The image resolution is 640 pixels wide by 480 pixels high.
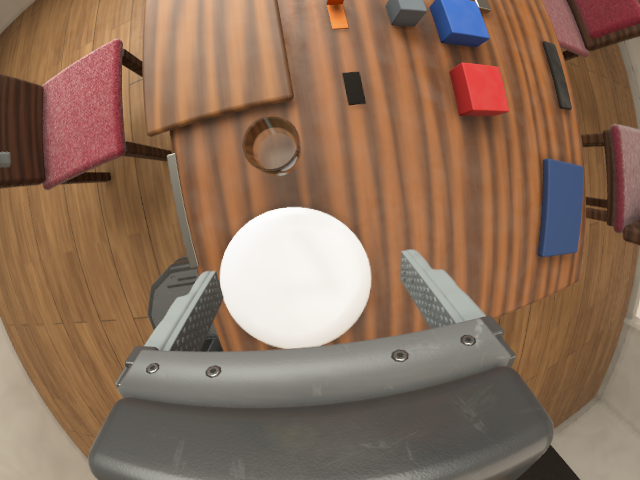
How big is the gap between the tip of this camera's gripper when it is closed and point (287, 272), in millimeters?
285

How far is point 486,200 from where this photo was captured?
1.511 ft

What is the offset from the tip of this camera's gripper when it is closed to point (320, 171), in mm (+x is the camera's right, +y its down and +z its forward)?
(7, -131, 268)

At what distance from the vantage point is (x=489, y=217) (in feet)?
1.535

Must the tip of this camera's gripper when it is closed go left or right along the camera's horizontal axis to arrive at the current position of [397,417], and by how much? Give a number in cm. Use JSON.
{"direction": "right", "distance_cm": 2.3}

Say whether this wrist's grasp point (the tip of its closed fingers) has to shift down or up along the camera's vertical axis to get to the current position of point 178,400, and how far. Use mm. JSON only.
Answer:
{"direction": "down", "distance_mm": 20}

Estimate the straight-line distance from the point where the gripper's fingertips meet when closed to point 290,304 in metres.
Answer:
0.307

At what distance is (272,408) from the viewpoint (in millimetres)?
55

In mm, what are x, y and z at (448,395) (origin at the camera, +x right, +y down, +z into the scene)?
(29, 35, 50)

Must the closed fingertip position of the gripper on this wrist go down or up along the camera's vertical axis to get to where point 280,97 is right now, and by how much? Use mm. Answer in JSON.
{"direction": "up", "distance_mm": 243}

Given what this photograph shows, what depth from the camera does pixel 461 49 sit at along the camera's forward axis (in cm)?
39.7

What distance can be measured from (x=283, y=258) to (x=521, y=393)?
40.6 centimetres

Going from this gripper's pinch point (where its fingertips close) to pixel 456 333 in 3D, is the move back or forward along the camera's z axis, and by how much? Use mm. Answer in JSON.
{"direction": "back", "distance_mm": 92}

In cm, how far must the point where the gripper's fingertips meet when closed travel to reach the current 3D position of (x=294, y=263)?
28.0

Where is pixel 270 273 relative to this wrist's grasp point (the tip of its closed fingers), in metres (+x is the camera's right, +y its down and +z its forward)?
(-0.074, 0.033, 0.278)

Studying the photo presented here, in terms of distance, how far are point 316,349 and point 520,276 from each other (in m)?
0.626

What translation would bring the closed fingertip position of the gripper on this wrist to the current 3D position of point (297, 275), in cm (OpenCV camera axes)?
(-3.0, 3.6, 28.2)

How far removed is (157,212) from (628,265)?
390.7cm

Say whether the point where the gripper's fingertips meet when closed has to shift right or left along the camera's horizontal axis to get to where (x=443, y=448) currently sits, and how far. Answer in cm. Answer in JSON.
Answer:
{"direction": "right", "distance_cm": 3.0}

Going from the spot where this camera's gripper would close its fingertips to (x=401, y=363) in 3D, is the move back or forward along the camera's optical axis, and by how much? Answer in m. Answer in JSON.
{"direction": "back", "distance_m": 0.099}
